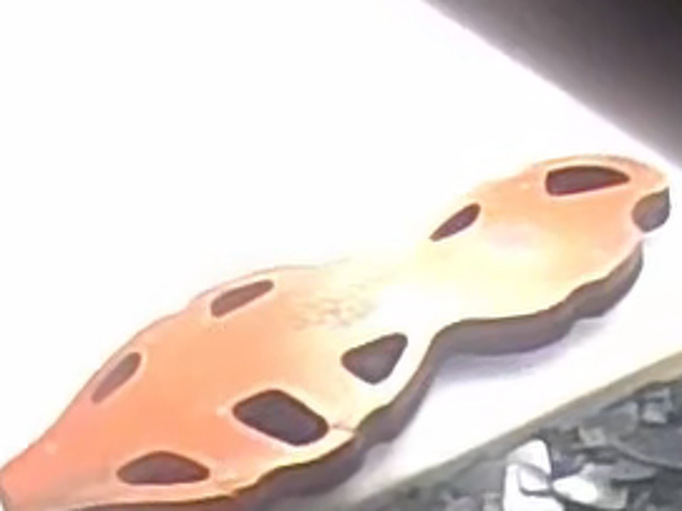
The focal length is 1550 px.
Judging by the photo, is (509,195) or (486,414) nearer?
(486,414)

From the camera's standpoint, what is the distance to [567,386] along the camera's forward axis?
663 millimetres

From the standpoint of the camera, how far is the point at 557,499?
1.983ft

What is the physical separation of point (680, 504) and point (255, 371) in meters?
0.179

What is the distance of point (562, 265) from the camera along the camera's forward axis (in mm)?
686

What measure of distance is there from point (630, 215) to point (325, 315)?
146mm

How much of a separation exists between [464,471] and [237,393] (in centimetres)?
9.8

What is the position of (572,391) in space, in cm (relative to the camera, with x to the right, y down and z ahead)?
(10.0, 5.8, 66.3)

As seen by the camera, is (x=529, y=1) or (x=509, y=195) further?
(x=529, y=1)

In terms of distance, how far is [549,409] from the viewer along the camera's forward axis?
660 mm

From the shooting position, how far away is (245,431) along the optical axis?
0.616 meters

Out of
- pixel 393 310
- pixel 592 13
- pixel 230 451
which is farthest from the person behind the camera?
pixel 592 13

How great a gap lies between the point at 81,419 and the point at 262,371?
0.077 m

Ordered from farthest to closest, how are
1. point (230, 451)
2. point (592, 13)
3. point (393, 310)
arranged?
point (592, 13), point (393, 310), point (230, 451)

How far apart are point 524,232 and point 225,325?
144 mm

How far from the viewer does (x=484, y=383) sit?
25.76 inches

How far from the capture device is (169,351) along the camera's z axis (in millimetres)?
672

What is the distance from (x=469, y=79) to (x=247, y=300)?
0.403 m

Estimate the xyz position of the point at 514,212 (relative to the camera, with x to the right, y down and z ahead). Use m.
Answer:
(0.081, -0.020, 0.717)

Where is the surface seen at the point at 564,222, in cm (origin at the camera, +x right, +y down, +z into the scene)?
(10.2, -1.5, 70.4)

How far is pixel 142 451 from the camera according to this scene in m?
0.616

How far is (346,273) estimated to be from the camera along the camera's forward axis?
2.241 feet

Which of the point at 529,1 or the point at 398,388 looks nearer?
the point at 398,388
